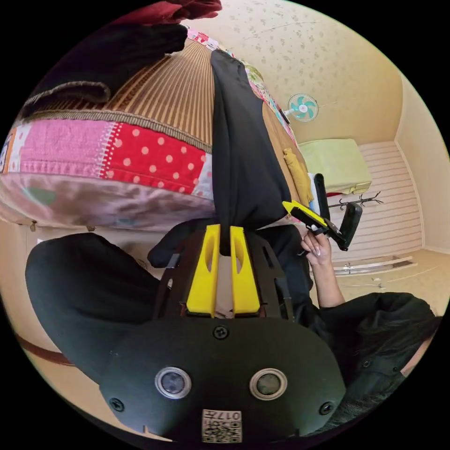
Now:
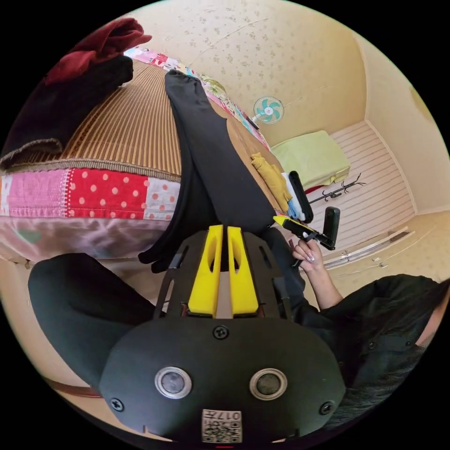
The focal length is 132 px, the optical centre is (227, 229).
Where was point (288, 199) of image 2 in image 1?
[310, 200]
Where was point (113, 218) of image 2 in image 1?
[159, 188]
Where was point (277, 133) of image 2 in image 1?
[306, 131]
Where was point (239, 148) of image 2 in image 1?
[275, 141]
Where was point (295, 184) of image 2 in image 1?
[319, 186]
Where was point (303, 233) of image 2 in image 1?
moved
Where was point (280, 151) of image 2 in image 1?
[306, 149]
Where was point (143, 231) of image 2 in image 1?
[182, 207]
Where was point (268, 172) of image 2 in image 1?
[297, 170]
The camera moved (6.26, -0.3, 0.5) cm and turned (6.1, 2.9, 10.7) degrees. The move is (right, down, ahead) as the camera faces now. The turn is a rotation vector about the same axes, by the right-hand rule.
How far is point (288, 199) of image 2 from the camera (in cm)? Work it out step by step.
Same point in image 1: (310, 200)
Lens distortion: too large to triangulate
Depth ≈ 76.3 cm
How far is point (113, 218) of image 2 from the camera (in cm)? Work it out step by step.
Same point in image 1: (159, 188)
Lens distortion: too large to triangulate
Depth ≈ 14.8 cm
